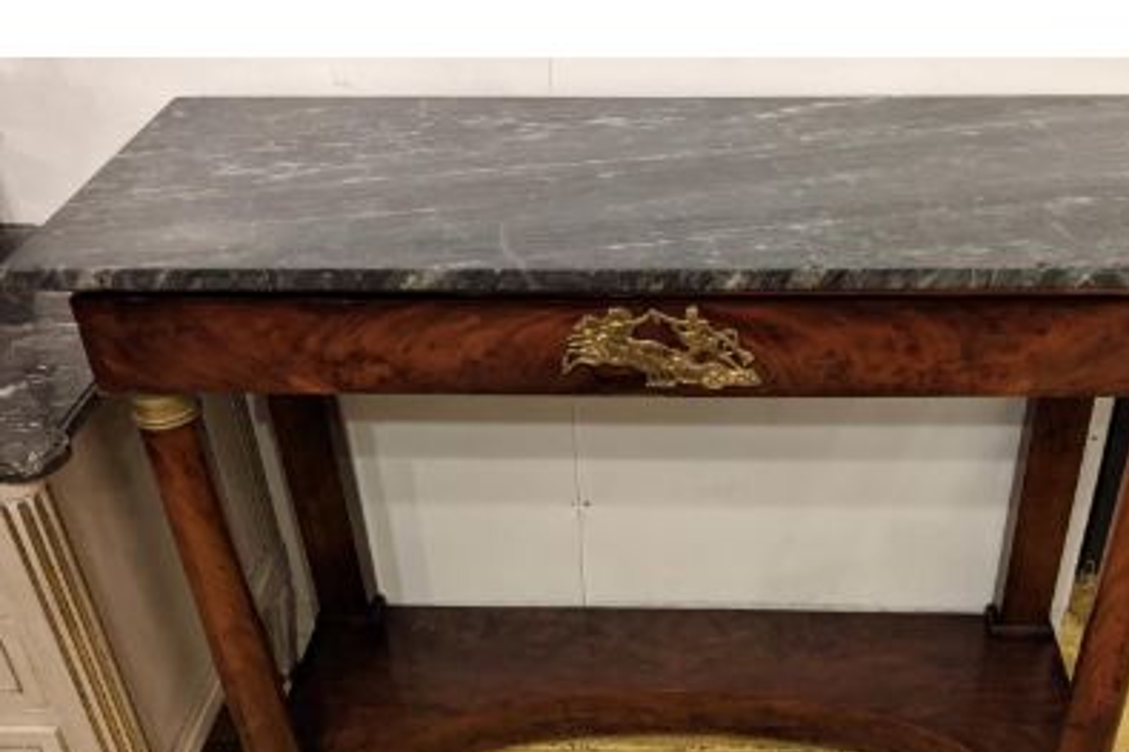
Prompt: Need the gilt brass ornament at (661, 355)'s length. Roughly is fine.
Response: The overall length of the gilt brass ornament at (661, 355) works out to 19cm.

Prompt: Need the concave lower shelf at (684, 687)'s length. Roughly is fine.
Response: The overall length of the concave lower shelf at (684, 687) works out to 100cm.

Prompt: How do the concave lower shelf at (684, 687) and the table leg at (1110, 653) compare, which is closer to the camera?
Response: Looking at the concave lower shelf at (684, 687) and the table leg at (1110, 653), the camera sits closer to the table leg.

